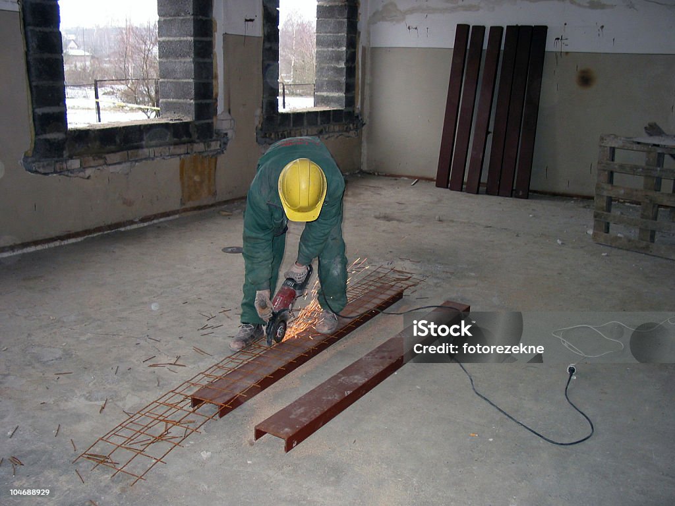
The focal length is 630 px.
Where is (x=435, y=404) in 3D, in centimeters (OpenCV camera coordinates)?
(47, 73, 306)

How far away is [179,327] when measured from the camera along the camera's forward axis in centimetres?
383

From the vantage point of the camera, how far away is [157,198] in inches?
243

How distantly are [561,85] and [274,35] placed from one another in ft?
11.3

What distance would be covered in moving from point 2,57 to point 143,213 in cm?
184

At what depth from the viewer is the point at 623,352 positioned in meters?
3.64

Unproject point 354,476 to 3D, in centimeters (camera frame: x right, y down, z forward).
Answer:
(7, 88, 250)

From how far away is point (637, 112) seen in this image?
7.21 metres

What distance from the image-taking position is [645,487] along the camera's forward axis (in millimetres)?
2467

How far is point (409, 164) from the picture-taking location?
8836 millimetres

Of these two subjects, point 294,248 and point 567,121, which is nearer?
point 294,248

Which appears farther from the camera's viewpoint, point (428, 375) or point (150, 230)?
point (150, 230)

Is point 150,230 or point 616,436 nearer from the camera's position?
point 616,436

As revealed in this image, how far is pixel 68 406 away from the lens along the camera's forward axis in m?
2.94

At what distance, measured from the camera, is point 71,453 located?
8.48ft

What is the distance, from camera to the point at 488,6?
25.7 ft

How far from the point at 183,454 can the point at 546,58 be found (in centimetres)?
669

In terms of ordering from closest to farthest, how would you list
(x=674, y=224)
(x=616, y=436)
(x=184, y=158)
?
(x=616, y=436)
(x=674, y=224)
(x=184, y=158)

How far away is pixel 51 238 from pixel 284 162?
296 centimetres

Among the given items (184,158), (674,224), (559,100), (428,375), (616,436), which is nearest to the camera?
(616,436)

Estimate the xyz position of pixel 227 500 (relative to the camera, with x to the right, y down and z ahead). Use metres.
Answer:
(-0.41, 0.92, 2.35)

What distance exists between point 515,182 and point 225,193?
3.53 metres

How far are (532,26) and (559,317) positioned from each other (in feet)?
15.4
